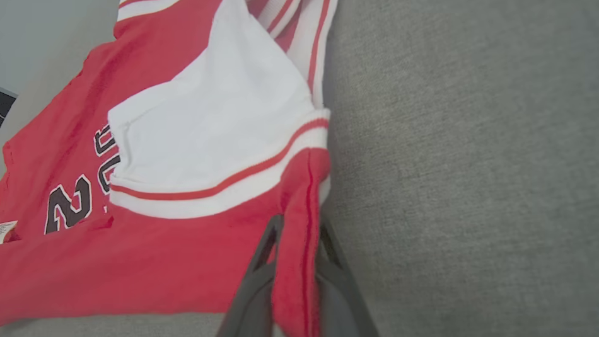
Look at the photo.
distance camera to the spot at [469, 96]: 10.5 centimetres.
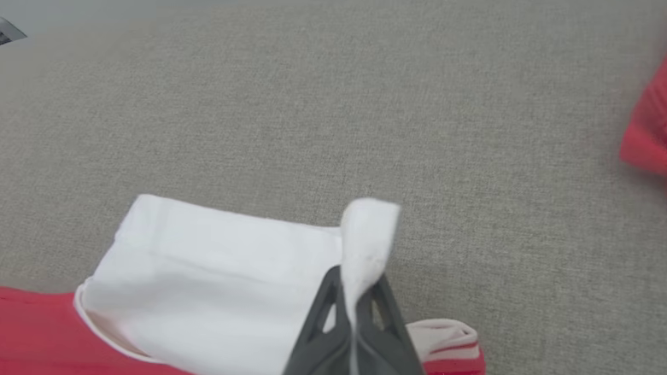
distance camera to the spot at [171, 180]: 27.6 centimetres.
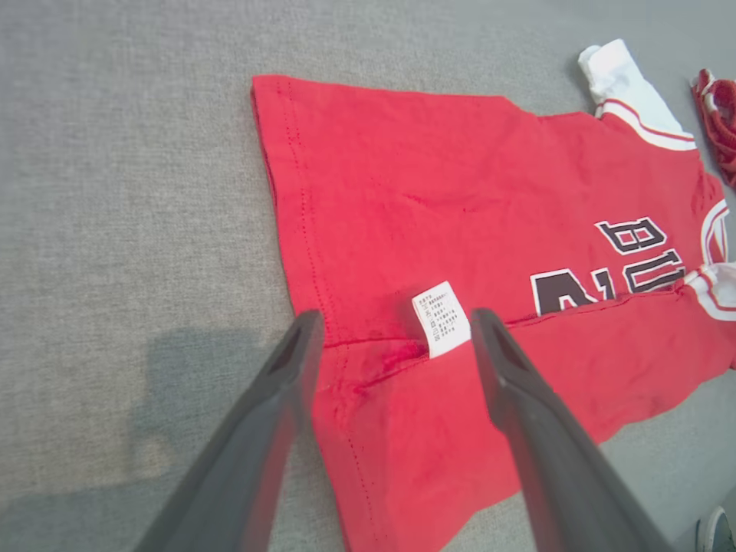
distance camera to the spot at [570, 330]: 21.1 centimetres.
